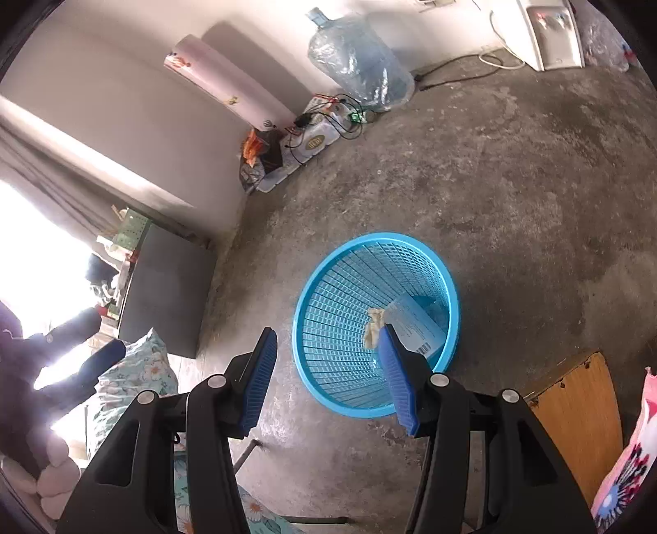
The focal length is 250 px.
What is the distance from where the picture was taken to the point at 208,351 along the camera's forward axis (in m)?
0.98

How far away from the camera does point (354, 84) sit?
74.5cm

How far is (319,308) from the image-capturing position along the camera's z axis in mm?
417

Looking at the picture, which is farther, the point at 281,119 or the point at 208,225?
the point at 208,225

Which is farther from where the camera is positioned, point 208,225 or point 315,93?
point 208,225

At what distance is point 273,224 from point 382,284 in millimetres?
647

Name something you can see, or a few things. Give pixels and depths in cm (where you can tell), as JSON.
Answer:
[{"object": "carton", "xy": [415, 325], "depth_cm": 42.7}, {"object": "tan paper", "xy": [374, 327]}]

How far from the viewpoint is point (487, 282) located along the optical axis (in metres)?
0.41

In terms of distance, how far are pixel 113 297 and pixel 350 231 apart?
111.3cm

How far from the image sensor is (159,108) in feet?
2.85

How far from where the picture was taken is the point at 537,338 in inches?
12.28

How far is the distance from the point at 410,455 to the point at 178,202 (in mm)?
1267

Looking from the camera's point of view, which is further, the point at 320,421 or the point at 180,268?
the point at 180,268

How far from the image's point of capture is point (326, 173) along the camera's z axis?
879 mm

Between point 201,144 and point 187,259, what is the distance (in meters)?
0.59

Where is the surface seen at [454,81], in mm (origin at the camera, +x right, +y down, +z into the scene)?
(468, -692, 640)

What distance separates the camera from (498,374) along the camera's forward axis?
1.113 feet

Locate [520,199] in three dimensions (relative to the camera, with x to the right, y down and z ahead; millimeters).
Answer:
(415, -153, 407)
